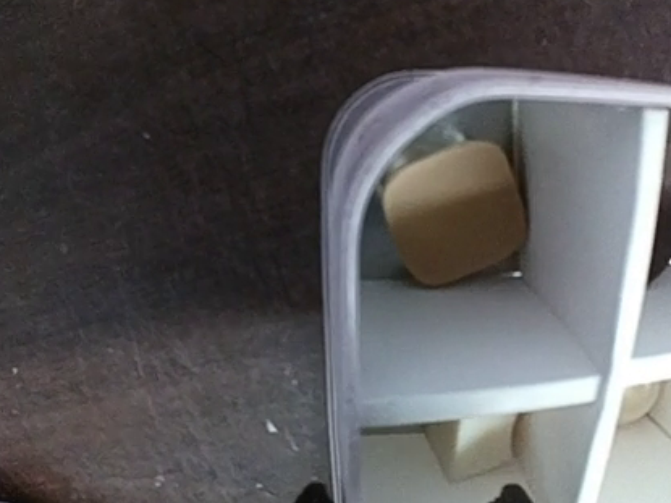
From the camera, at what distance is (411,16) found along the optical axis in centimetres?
10.7

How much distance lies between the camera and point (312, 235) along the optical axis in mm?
121

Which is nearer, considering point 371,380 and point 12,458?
point 371,380

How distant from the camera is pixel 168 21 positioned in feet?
0.345

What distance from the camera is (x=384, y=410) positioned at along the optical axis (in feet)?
0.251

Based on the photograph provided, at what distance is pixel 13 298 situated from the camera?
0.402 ft

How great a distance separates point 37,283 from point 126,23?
0.213 feet

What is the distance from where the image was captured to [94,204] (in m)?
0.116

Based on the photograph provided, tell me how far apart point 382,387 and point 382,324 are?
0.062ft

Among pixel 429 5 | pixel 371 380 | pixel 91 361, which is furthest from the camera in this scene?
pixel 91 361

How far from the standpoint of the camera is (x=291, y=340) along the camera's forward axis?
12.9 cm

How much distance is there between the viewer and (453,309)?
101mm

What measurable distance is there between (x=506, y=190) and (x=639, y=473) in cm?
7.5

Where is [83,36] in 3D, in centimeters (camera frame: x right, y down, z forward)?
(-5.6, -4.6, 10.5)

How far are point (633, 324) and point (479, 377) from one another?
0.026 m

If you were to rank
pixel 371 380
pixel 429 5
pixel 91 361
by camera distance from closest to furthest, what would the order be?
pixel 371 380 → pixel 429 5 → pixel 91 361

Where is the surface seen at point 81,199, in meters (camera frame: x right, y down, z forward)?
(-0.059, -0.011, 0.116)

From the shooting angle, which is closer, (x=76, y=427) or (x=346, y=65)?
(x=346, y=65)

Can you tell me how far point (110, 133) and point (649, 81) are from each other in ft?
0.418

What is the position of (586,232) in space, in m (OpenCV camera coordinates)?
(0.041, -0.003, 0.083)

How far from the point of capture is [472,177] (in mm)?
100

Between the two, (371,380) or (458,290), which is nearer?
(371,380)

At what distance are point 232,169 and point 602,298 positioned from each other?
0.258ft
